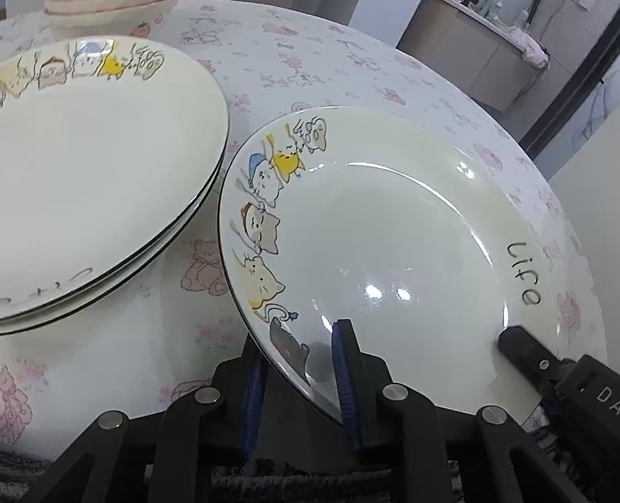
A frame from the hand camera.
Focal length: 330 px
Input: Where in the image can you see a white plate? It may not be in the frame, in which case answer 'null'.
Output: <380, 250>
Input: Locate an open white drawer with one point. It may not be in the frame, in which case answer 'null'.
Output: null
